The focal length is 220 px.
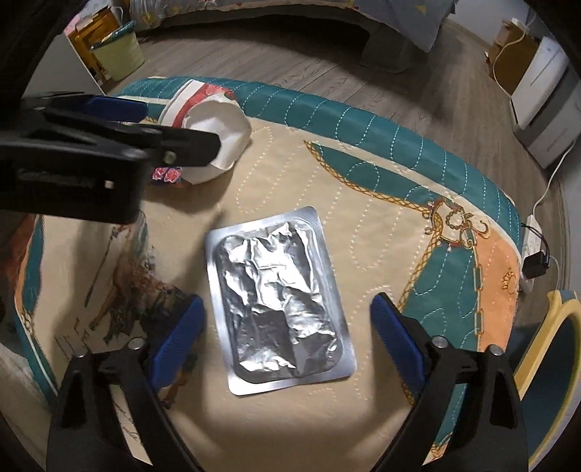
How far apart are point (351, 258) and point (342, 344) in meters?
0.046

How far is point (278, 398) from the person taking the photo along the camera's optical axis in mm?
98

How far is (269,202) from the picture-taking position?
13.3 centimetres

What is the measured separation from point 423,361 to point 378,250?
2.67 inches

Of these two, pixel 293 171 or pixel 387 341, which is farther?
pixel 293 171

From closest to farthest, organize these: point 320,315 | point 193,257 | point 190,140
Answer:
point 190,140 < point 320,315 < point 193,257

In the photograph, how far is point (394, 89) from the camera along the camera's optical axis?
1.631ft

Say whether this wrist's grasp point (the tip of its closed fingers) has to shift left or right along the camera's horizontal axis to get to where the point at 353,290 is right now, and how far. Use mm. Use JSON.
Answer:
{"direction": "right", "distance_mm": 34}

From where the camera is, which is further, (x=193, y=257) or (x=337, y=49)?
(x=337, y=49)

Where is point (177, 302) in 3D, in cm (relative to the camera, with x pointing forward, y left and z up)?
(12.0, 6.7, -4.0)

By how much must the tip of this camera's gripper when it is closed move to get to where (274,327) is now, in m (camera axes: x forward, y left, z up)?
(-0.026, 0.008, -0.007)

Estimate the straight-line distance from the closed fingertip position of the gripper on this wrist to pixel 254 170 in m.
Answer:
0.084

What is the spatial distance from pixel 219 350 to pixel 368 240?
0.341 ft

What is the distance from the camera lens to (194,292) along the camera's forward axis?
0.121m

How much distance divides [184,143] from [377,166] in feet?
0.357

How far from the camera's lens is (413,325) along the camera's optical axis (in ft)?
0.257

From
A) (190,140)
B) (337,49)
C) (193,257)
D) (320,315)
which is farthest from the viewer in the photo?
(337,49)

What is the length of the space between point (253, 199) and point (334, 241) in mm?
55

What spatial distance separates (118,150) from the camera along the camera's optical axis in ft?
0.147

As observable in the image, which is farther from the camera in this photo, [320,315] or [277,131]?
[277,131]

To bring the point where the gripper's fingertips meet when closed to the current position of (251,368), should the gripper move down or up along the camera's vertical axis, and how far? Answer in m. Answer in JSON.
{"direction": "down", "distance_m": 0.031}

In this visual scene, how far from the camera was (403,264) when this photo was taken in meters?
0.111

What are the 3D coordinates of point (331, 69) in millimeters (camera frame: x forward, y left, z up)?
(528, -134, 509)

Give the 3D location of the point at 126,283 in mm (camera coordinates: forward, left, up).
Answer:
(126, 114, -33)

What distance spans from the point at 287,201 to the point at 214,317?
80mm

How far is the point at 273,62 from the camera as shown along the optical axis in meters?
0.552

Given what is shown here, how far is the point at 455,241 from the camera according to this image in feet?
0.352
